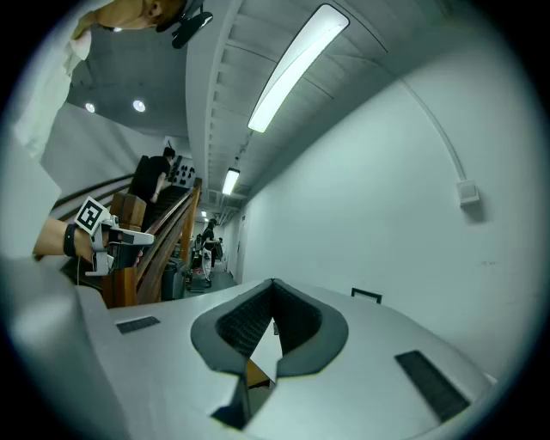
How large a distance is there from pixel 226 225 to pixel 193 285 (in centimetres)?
269.0

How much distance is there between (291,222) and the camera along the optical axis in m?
1.356

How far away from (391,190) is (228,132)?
6.539ft

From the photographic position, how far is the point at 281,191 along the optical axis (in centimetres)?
170.4

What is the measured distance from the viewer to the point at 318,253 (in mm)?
927

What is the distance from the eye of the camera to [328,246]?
855mm

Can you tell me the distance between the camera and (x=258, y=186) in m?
2.781

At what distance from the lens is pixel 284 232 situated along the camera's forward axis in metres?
1.462

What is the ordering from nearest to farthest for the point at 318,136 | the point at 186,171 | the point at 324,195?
1. the point at 324,195
2. the point at 318,136
3. the point at 186,171

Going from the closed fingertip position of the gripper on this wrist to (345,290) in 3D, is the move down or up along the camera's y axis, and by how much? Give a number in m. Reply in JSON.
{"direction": "down", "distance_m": 0.392}

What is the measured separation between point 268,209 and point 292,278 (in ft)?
3.726

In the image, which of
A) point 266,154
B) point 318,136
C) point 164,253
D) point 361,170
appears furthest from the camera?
point 266,154

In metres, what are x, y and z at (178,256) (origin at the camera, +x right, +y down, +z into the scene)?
(-1.893, 0.804, 2.199)

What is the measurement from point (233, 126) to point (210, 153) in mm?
807

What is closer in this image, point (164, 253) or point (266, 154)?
point (164, 253)

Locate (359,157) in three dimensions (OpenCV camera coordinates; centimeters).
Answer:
(56.5, -38.4, 71.6)

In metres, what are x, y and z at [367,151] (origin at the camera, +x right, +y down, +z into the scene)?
(0.594, -0.409, 0.665)

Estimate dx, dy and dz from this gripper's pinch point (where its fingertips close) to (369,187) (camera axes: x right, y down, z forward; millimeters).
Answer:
(564, -218, 533)

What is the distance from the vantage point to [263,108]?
926 millimetres

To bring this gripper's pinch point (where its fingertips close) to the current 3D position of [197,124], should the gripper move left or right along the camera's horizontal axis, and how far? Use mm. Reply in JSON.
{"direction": "left", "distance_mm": 927}

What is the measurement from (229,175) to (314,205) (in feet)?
5.552

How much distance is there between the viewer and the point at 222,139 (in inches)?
69.73

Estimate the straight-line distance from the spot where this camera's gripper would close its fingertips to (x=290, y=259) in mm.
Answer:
1201

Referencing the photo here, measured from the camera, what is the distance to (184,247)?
7.316ft

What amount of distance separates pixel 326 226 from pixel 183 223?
2489 mm

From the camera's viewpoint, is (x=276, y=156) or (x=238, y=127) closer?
(x=238, y=127)
